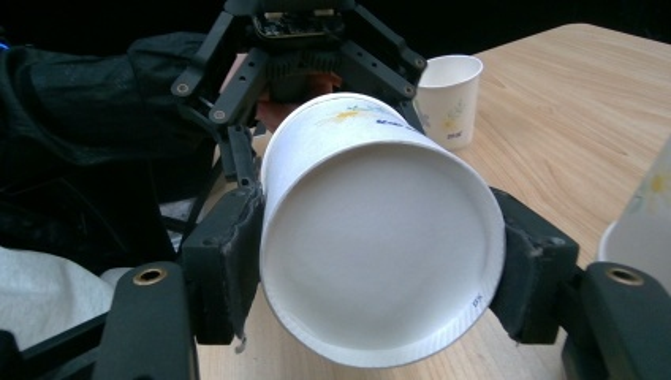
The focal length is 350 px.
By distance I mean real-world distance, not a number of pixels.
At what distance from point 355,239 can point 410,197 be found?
0.01m

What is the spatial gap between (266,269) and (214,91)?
134 mm

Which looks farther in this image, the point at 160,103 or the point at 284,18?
the point at 160,103

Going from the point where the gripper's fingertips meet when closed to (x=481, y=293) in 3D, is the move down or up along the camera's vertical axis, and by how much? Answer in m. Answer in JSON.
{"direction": "down", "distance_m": 0.018}

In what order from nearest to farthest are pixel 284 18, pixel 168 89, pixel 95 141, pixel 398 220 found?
pixel 398 220, pixel 284 18, pixel 168 89, pixel 95 141

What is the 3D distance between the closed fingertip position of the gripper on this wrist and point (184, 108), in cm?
11.2

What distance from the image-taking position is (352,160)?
0.232 ft

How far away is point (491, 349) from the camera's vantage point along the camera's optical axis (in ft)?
0.69

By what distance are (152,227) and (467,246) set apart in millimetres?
478

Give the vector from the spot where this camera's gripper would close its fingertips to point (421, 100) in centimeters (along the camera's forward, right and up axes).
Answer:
(22.6, 7.7, 9.4)

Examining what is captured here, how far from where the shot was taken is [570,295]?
6.7 centimetres

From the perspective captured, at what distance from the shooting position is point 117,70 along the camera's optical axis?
274mm

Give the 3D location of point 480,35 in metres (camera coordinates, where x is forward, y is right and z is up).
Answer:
(0.888, 0.377, 0.400)

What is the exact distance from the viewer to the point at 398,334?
81 millimetres

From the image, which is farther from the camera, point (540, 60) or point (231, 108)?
point (540, 60)

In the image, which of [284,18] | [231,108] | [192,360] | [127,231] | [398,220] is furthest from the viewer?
[127,231]

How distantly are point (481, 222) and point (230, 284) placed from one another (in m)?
0.06

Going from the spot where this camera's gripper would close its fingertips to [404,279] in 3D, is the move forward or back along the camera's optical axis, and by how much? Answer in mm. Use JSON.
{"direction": "back", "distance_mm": 33}

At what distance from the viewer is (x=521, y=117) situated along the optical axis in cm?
38.2

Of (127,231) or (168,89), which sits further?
(127,231)

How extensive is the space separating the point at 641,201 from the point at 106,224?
1.670ft

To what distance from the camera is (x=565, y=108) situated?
0.38 metres

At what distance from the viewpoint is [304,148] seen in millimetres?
81

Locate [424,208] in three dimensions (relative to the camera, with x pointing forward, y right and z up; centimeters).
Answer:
(7.5, 2.0, -0.4)

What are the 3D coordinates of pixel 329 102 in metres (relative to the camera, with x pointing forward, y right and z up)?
(0.108, -0.002, 0.027)

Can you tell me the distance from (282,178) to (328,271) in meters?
0.02

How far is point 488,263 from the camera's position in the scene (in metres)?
0.08
